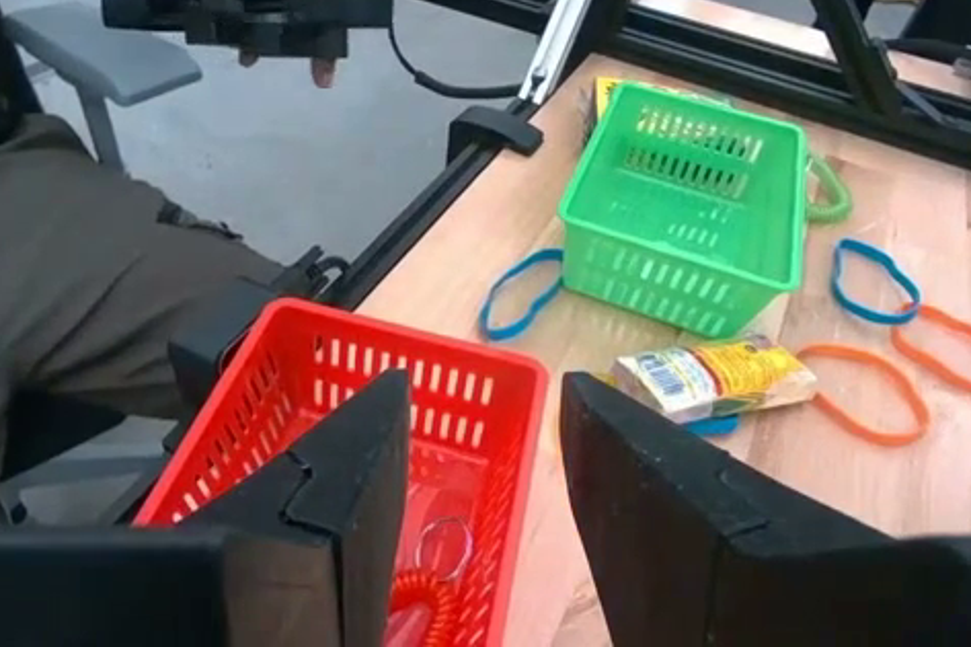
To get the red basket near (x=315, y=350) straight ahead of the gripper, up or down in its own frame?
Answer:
down
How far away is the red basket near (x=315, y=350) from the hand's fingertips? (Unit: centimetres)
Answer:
17
